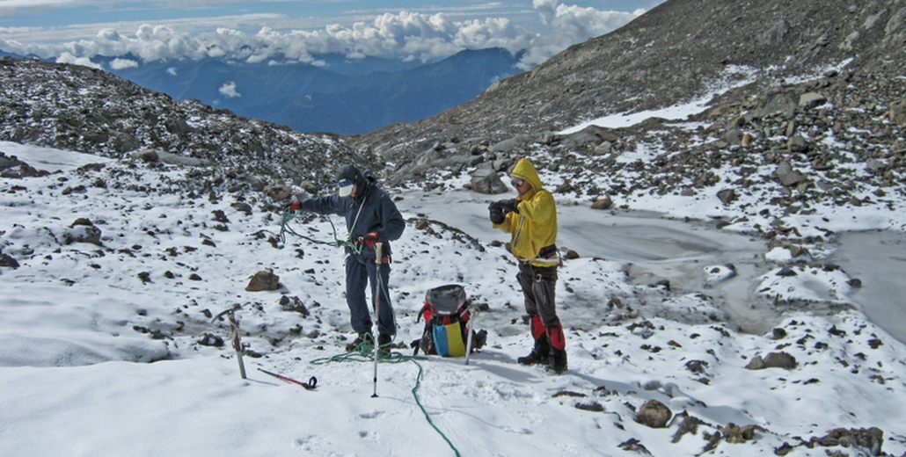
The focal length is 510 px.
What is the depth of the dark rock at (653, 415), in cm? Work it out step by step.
Endpoints: (639, 407), (668, 422)
Real span ≈ 28.4 cm
Span in the image = sqrt((668 - 639)^2 + (422 - 407)^2) = 33 px
Distance from the camera = focal length * real span / span in the image = 510 * 28.4 / 33 = 438.9 cm
